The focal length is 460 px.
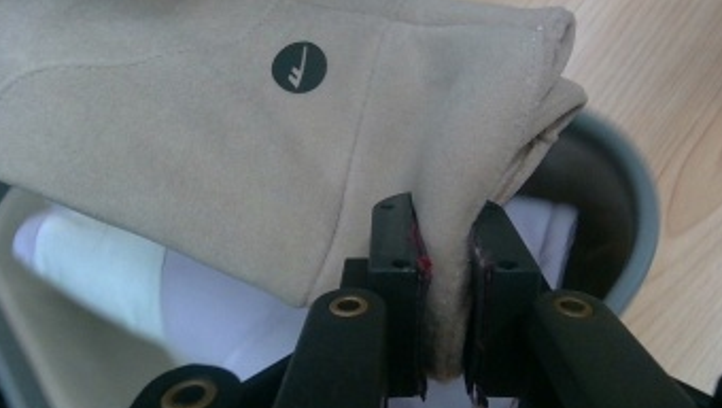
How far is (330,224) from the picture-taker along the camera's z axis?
10.9 cm

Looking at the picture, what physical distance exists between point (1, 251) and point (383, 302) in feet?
0.79

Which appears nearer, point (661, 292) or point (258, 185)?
point (258, 185)

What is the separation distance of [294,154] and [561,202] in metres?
0.10

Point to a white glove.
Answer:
(204,304)

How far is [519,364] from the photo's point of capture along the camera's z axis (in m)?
0.07

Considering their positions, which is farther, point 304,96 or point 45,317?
point 45,317

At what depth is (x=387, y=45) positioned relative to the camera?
0.13 m

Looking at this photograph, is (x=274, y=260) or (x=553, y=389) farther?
(x=274, y=260)

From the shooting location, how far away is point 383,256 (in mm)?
79

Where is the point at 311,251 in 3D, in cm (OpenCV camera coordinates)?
(-1.1, 1.1, 10.7)

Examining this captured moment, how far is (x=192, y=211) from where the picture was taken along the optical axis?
0.11 metres

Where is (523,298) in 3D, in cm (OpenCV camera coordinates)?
(2.6, 1.5, 7.2)

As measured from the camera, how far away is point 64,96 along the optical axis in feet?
0.40

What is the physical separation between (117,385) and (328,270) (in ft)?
0.50

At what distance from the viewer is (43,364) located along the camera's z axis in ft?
0.65

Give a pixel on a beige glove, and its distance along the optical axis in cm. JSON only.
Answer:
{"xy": [204, 100], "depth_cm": 12.5}

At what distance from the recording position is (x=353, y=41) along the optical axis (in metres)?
0.13

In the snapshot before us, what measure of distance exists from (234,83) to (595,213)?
0.12 meters
